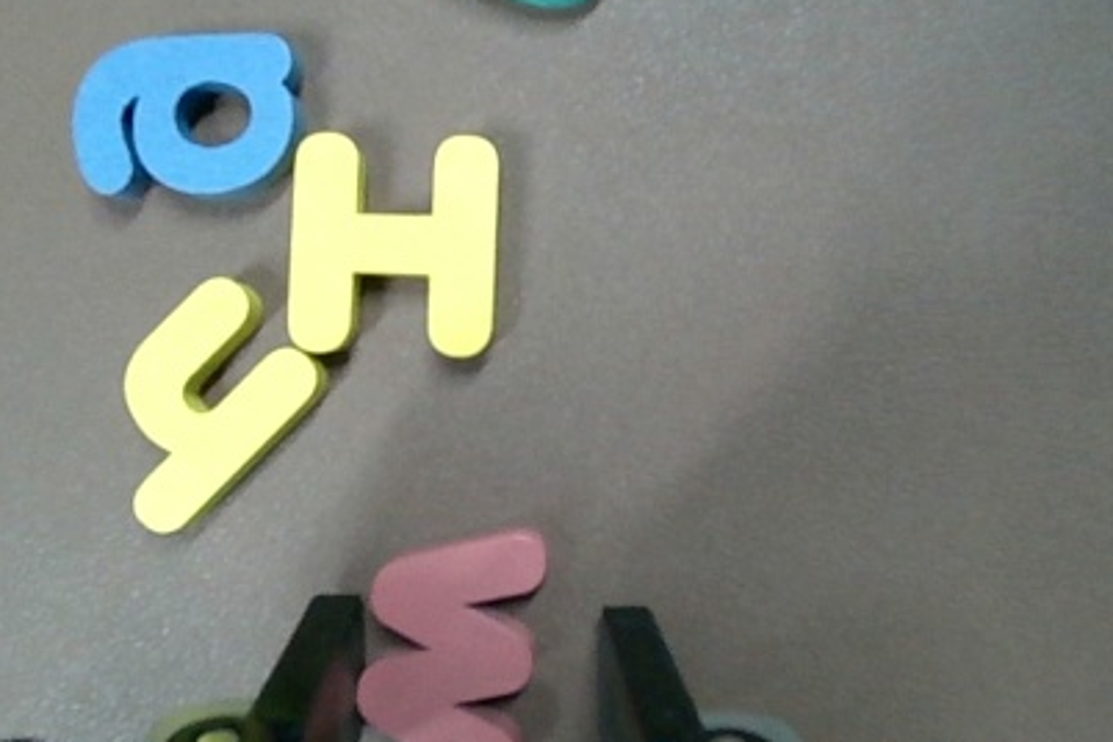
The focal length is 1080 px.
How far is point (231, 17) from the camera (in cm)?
16.5
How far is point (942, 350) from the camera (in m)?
0.155
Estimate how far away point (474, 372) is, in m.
0.159
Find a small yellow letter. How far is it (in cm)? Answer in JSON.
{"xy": [228, 411], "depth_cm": 15.3}
